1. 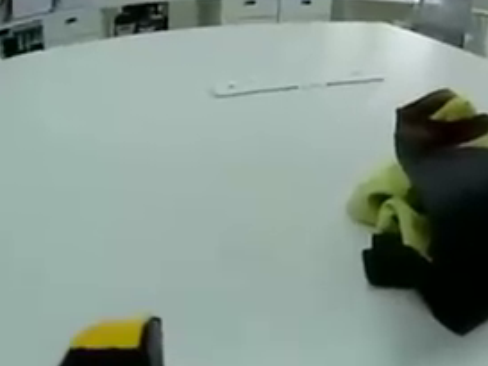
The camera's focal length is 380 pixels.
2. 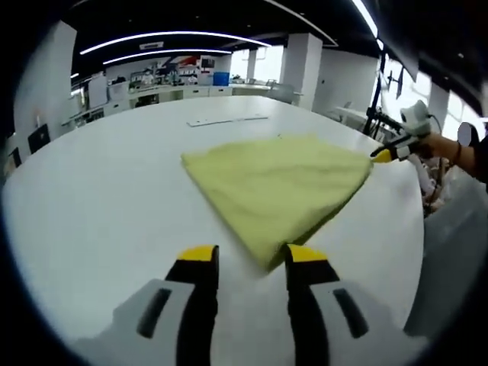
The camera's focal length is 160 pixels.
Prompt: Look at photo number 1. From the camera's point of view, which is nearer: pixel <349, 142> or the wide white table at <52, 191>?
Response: The wide white table at <52, 191>

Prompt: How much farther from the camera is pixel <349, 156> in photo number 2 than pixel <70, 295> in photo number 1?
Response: 91 mm

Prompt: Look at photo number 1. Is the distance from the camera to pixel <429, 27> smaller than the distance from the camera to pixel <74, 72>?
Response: No

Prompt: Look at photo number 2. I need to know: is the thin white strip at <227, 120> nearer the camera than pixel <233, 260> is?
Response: No

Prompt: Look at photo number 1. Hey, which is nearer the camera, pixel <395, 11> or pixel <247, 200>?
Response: Pixel <247, 200>

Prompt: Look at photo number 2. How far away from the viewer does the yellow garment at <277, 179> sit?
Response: 231 mm

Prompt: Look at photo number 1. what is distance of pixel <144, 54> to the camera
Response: 803 mm

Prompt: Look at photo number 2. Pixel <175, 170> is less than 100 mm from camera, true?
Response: No

